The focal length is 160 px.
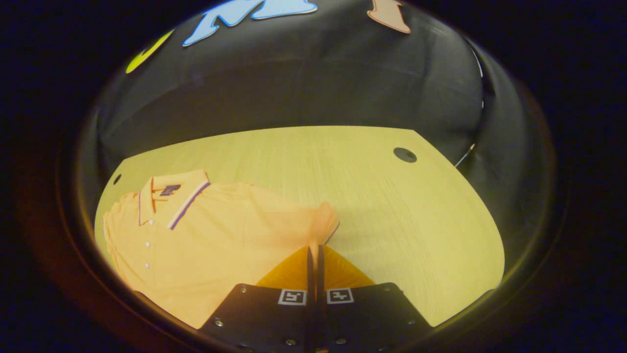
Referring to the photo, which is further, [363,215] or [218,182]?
[218,182]

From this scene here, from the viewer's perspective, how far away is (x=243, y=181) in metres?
0.21

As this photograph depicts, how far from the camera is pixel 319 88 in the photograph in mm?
288

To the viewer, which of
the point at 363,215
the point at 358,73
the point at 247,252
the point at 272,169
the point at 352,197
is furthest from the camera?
the point at 358,73

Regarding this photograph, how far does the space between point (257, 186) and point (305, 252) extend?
0.416 ft

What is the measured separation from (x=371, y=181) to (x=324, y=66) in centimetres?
28.4

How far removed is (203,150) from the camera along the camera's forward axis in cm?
27.5

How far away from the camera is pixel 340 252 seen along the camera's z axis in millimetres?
146

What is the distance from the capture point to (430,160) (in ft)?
0.89

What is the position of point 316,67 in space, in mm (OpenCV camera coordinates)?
(5, -271, 247)

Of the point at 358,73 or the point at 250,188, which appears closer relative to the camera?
the point at 250,188

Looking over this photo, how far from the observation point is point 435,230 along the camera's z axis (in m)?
0.16

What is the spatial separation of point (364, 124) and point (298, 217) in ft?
1.07

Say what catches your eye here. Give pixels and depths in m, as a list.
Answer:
- wooden table [392, 215]: 0.178 m
- orange polo shirt [215, 235]: 0.141 m

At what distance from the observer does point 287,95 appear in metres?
0.29

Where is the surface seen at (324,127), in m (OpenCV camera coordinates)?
(0.025, -0.139, 0.342)

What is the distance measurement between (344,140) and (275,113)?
0.571 feet

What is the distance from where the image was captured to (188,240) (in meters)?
0.13
